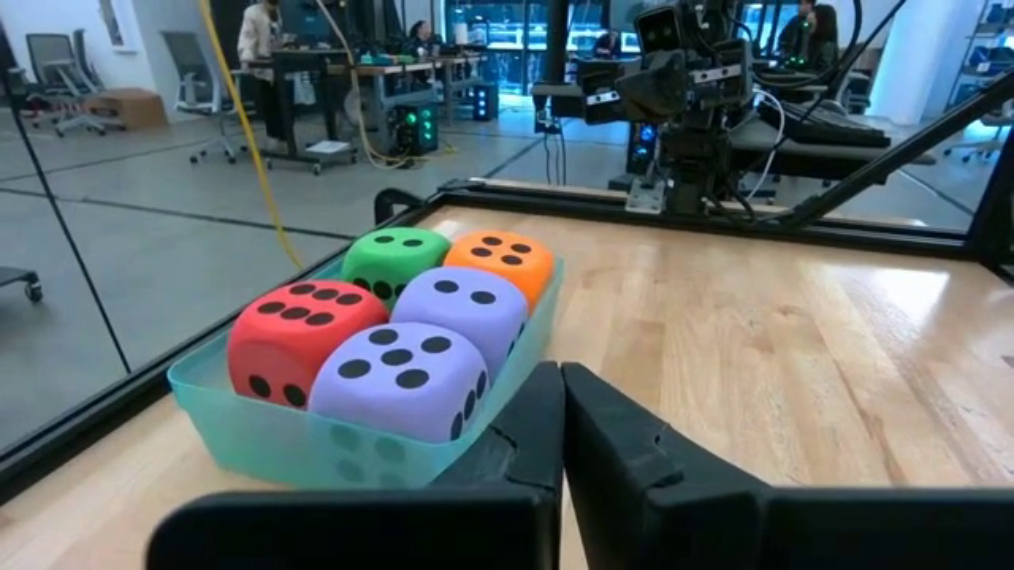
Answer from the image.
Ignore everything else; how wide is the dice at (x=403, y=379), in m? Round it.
0.09 m.
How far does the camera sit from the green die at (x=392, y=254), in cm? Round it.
40 cm.
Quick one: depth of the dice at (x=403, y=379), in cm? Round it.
26 cm.
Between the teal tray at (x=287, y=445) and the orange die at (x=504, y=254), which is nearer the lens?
The teal tray.
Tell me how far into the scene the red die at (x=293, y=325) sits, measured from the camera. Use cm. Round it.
30 cm.
